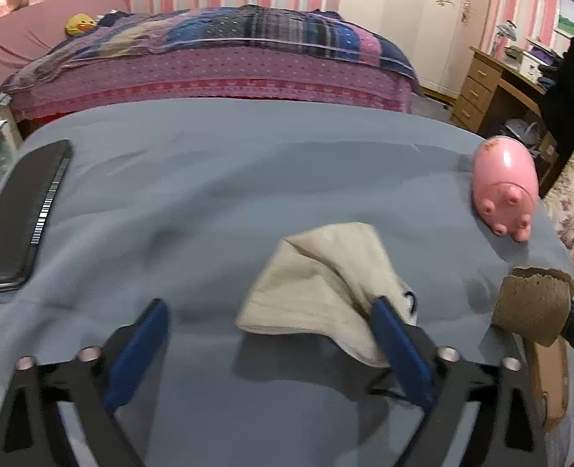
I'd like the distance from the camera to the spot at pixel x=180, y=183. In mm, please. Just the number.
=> 159
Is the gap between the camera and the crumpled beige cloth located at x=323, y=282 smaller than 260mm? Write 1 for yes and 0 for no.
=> 1
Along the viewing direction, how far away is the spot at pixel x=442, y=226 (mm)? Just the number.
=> 181
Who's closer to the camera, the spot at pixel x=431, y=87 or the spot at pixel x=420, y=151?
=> spot at pixel x=420, y=151
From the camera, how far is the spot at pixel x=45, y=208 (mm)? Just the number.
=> 131
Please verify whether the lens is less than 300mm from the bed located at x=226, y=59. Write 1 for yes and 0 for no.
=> 0
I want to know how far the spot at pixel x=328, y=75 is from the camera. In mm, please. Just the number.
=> 865
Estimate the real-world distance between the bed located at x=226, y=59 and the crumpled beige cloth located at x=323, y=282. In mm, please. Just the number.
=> 987
